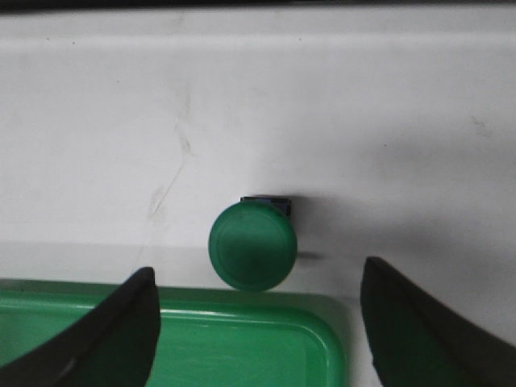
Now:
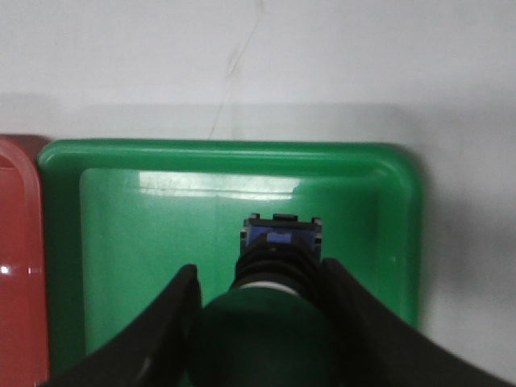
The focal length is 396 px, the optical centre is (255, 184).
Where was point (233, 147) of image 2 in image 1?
hidden
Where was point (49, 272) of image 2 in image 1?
out of view
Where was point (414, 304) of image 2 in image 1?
out of view
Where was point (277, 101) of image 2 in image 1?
[201, 245]
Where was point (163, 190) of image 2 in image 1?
hidden
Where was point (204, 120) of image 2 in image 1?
[123, 261]
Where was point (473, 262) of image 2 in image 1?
out of view
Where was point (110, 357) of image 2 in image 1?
on the gripper
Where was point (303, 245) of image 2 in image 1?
out of view
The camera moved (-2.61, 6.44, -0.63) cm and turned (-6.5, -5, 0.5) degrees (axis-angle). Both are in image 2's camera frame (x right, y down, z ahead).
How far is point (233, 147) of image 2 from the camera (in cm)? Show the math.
Match in image 1: hidden, so can't triangulate
Depth ≈ 24.3 cm
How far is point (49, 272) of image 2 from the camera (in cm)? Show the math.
Match in image 1: out of view, so can't triangulate
Depth ≈ 27.2 cm
